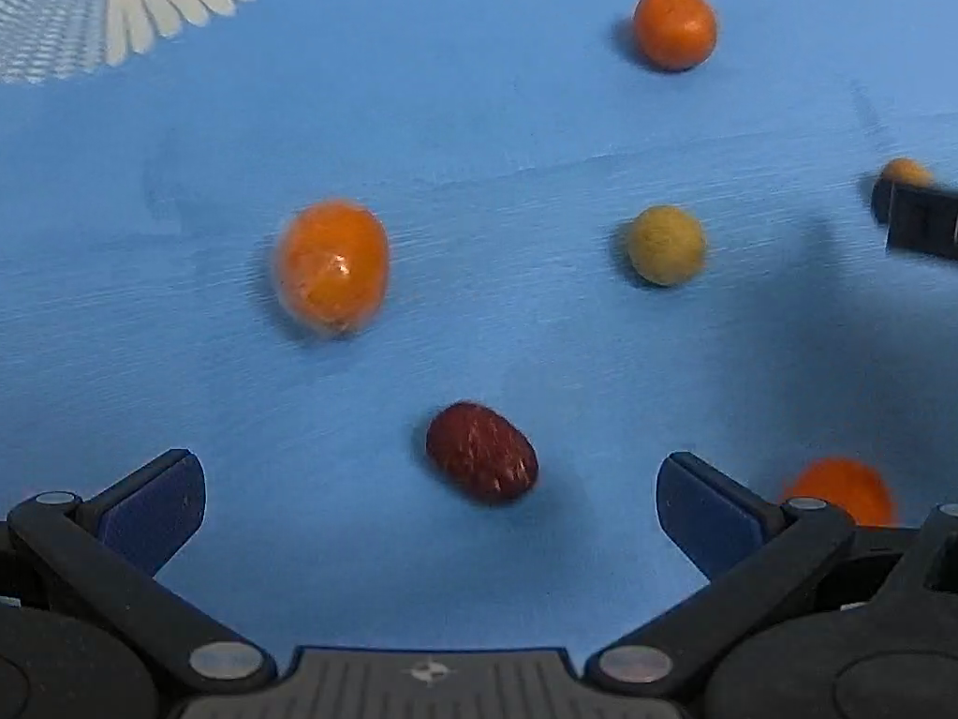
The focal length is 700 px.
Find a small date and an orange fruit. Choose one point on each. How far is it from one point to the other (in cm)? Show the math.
Small date: pixel (479, 451), depth: about 18.3 cm
Orange fruit: pixel (671, 23), depth: about 27.0 cm
Difference across the image: about 17.9 cm
Depth difference = 27.0 - 18.3 = 8.7 cm
Straight-line distance = sqrt(difference across the image^2 + depth difference^2) = sqrt(17.9^2 + 8.7^2) = 19.9 cm
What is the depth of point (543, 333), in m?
0.22
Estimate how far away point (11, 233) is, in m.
0.24
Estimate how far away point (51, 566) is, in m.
0.07
